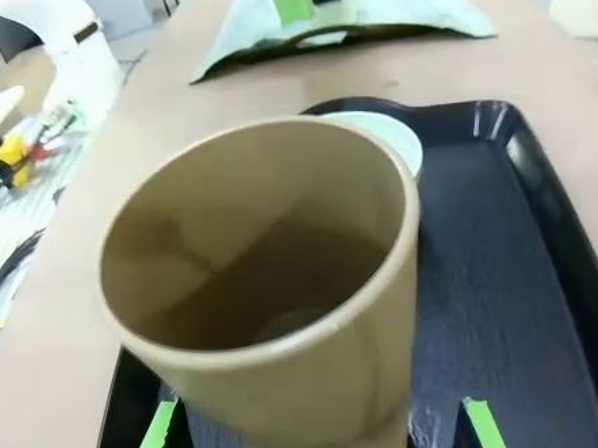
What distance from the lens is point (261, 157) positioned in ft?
0.509

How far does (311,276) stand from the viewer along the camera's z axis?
0.546 feet

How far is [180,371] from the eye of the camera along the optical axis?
0.321ft

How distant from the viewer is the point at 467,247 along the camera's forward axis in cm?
30.6

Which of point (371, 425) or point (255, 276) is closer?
point (371, 425)

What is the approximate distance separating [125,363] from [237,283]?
151 mm

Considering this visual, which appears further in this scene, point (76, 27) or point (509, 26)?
point (76, 27)

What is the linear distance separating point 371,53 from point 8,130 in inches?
36.73

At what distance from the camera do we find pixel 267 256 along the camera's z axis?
165 mm

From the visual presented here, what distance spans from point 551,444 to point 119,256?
213mm

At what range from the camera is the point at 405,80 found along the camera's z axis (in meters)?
0.480

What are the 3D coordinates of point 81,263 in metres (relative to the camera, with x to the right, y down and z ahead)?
(-0.187, 0.031, 0.393)

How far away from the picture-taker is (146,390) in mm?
277

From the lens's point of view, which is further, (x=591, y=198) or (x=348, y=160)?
(x=591, y=198)

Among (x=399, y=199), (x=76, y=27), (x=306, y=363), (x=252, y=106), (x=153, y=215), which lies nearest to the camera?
(x=306, y=363)

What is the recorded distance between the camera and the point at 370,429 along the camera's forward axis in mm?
140

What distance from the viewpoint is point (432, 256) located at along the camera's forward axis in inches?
12.07

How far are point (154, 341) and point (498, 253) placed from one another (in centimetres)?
24.1

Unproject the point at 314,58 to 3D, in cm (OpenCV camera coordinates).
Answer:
(1.7, -19.8, 56.5)

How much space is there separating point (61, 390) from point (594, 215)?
1.293 feet

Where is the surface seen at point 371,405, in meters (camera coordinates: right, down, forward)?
(0.020, 0.049, 0.126)

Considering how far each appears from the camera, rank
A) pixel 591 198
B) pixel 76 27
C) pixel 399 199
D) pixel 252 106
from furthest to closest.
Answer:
1. pixel 76 27
2. pixel 252 106
3. pixel 591 198
4. pixel 399 199

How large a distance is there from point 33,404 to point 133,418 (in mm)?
102
